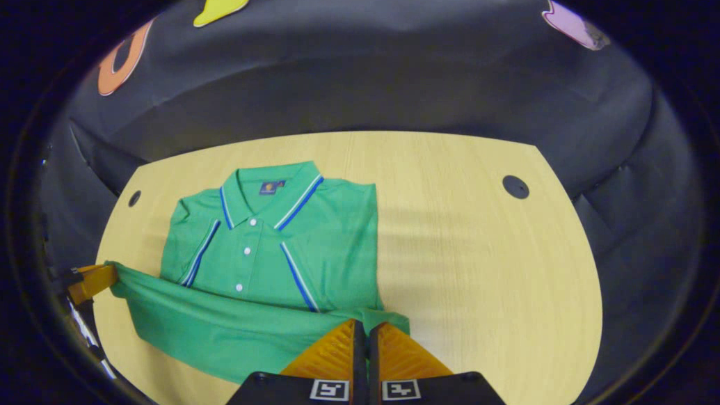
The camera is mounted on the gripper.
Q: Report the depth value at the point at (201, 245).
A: I'd estimate 26.5 cm.
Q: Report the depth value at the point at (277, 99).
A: I'd estimate 34.0 cm.
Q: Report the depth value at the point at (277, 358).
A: I'd estimate 16.5 cm.
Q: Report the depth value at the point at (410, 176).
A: I'd estimate 34.1 cm.
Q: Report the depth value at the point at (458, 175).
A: I'd estimate 33.9 cm.
